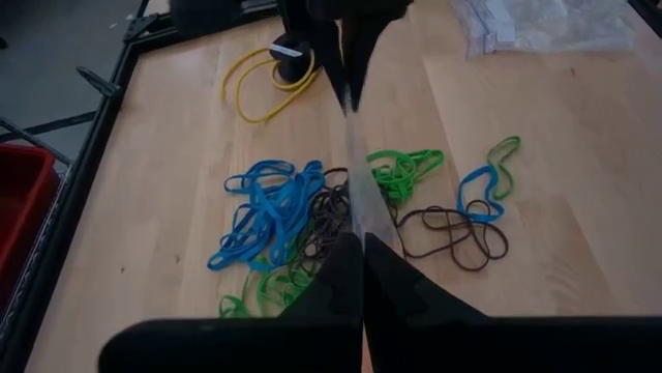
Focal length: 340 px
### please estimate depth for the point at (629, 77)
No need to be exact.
Somewhere near 35 cm.

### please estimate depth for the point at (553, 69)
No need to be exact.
Somewhere near 38 cm.

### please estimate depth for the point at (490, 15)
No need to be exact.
Somewhere near 44 cm.

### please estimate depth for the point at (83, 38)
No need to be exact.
Somewhere near 232 cm.

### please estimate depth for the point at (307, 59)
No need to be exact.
Somewhere near 45 cm.

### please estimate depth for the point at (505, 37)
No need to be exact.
Somewhere near 41 cm.

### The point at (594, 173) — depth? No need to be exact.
Close to 31 cm.

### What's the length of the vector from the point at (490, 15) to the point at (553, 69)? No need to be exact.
Somewhere around 12 cm.

